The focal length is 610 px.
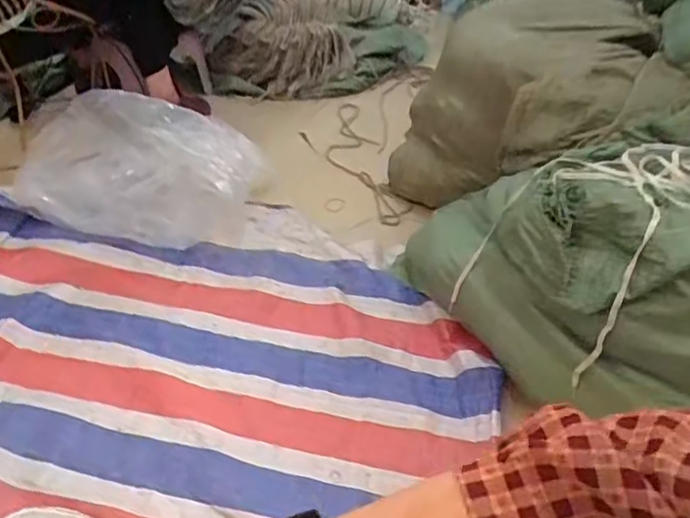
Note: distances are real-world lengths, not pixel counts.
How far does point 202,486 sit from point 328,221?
2.222 ft

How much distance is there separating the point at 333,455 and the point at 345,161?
79.7 cm

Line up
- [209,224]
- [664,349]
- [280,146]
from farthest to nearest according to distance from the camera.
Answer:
[280,146], [209,224], [664,349]

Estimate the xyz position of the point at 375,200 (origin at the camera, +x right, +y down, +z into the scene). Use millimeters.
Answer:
(69, -134, 1400)

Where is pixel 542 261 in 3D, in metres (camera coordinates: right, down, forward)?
(0.261, 0.004, 0.823)

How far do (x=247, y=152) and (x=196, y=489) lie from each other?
2.159 ft

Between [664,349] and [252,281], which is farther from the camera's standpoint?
[252,281]

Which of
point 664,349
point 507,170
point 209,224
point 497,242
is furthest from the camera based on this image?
point 209,224

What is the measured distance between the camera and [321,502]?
85.3 cm

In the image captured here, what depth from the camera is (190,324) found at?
1066 millimetres

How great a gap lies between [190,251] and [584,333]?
0.708 metres

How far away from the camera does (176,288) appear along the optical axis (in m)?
1.127

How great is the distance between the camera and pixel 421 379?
103.0cm

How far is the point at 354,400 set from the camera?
0.988 meters

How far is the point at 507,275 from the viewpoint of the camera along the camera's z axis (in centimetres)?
89.2

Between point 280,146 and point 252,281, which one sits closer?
point 252,281

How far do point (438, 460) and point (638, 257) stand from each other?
0.410m

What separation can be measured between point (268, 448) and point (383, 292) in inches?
14.73

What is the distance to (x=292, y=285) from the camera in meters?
1.160

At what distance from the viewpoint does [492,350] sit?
98.4cm

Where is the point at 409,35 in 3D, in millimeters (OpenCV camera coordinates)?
(189, -655, 1799)

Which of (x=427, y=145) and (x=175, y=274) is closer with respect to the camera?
(x=175, y=274)

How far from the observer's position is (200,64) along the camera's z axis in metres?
1.649
